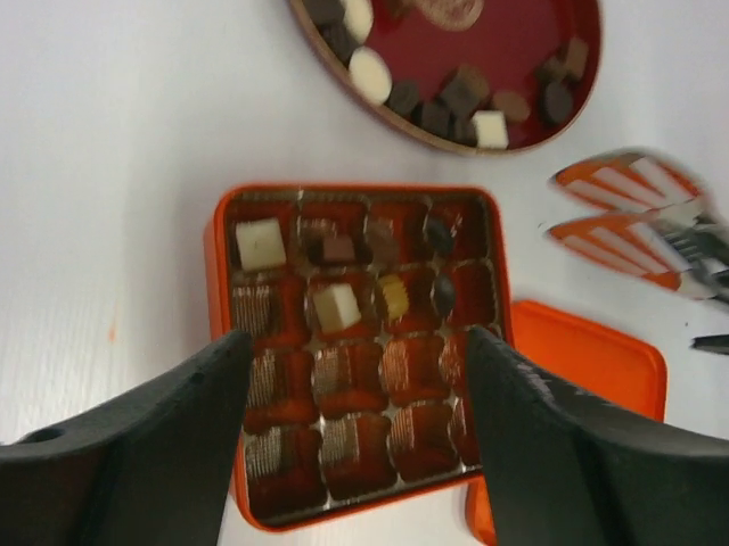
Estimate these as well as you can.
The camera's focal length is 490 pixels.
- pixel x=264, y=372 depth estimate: 0.290 m.
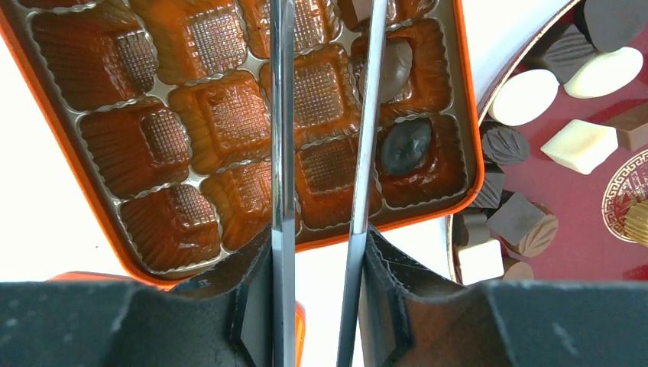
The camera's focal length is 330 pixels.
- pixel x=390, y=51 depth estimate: 0.171 m.
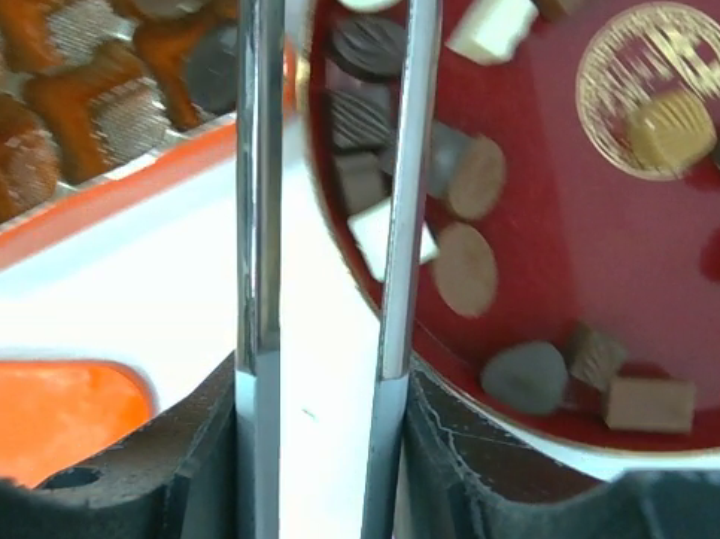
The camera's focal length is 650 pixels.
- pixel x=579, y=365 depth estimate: 0.271 m.
